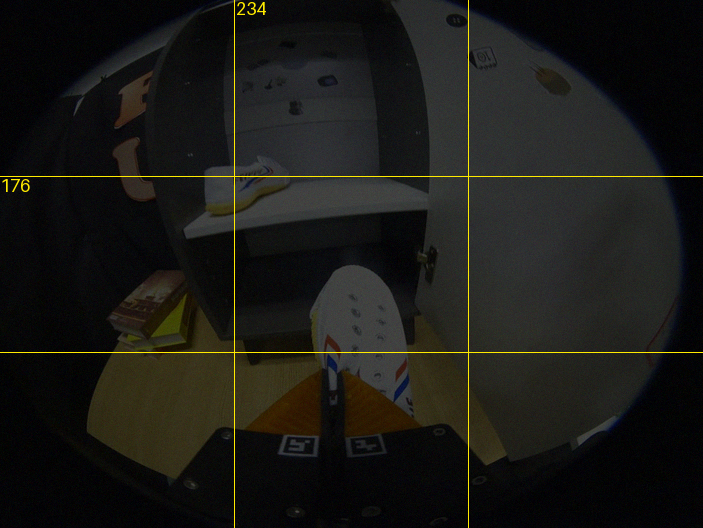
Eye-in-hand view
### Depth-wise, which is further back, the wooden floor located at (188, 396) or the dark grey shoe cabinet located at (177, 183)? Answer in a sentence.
I'd go with the wooden floor.

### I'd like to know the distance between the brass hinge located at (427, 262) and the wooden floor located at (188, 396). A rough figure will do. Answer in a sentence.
I get 49 cm.

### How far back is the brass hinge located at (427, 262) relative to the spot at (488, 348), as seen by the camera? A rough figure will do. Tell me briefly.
12 cm farther.

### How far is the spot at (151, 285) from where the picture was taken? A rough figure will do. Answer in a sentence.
I'd estimate 44 cm.

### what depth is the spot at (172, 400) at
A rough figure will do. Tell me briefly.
About 28 cm from the camera.

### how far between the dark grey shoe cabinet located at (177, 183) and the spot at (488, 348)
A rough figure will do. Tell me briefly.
42 cm or so.

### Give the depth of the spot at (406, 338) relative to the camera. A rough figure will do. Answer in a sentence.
It's roughly 43 cm from the lens.

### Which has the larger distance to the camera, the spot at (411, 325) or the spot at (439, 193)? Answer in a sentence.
The spot at (411, 325) is the farther one.

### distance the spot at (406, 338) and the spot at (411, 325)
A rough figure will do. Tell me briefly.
Looks like 3 cm.

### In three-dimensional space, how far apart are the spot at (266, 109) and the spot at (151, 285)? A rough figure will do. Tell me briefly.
55 cm or so.

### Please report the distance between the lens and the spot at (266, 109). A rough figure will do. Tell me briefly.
Roughly 38 cm from the viewpoint.

